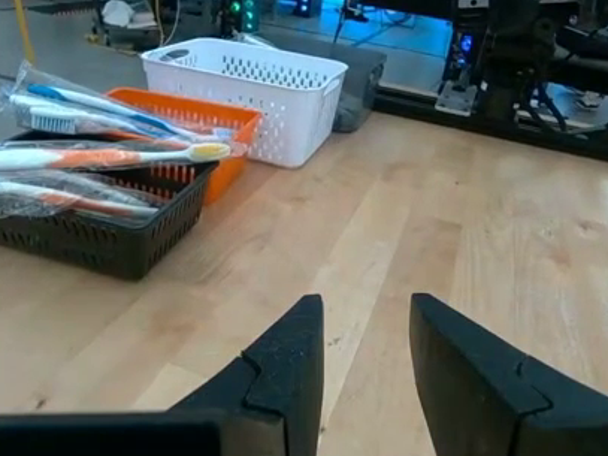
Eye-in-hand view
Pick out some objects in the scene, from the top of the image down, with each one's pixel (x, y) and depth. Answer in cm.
1. gray plastic bin: [363, 75], 58.5 cm
2. white plastic basket: [296, 94], 45.0 cm
3. wrapped toothbrush: [57, 105], 36.5 cm
4. orange plastic basket: [244, 121], 47.2 cm

